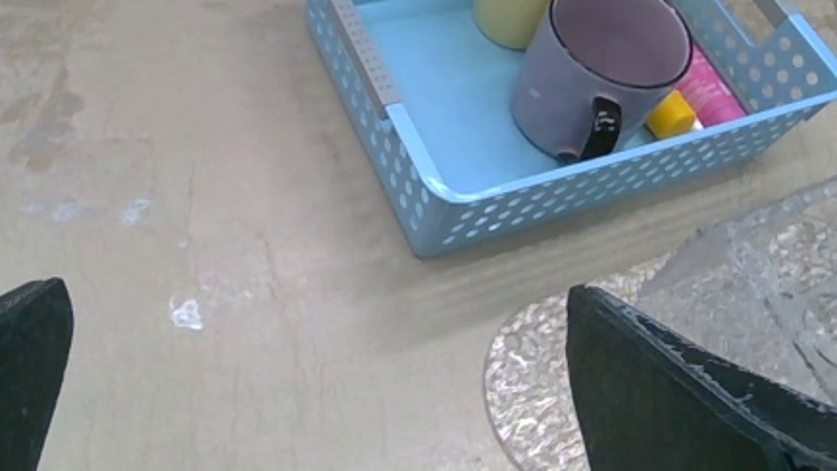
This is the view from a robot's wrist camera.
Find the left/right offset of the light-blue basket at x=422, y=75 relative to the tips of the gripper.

Right 5.0 centimetres

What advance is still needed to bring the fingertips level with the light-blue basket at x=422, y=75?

33.1 centimetres

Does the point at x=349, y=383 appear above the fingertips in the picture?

No

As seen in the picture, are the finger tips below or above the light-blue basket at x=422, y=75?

Below

